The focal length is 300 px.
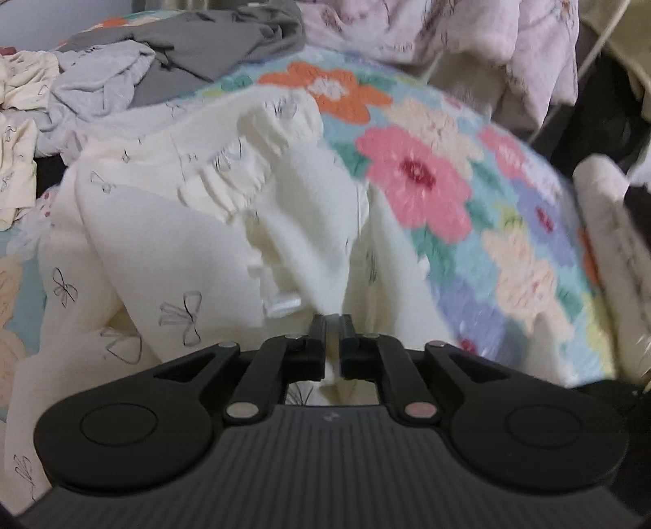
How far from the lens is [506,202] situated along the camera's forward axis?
0.37m

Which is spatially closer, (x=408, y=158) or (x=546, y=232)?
(x=408, y=158)

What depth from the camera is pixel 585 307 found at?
317 millimetres

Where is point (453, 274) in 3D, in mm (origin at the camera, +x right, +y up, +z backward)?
(112, -20, -262)

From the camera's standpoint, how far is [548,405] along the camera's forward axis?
0.05m

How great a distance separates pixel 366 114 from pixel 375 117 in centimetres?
1.2

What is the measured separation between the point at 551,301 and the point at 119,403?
1.328ft

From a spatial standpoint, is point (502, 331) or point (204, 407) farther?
point (502, 331)

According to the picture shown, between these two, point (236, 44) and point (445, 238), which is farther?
point (236, 44)

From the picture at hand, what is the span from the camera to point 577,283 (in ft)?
1.12

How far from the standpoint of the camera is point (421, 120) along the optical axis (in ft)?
1.34

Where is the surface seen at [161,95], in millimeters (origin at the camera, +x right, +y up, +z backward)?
(-196, 182, -282)

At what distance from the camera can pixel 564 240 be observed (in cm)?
39.4

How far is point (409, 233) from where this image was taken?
26.9 centimetres

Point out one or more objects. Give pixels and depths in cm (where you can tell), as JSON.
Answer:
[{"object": "cream garment", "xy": [171, 243]}, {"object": "grey garment", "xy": [195, 53], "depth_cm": 30.9}, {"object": "pink patterned blanket", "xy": [447, 36], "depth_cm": 45.9}, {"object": "floral quilt", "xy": [508, 243], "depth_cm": 32.1}]

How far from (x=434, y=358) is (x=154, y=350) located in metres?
0.13

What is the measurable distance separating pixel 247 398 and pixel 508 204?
421 millimetres

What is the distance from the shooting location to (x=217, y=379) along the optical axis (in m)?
0.07
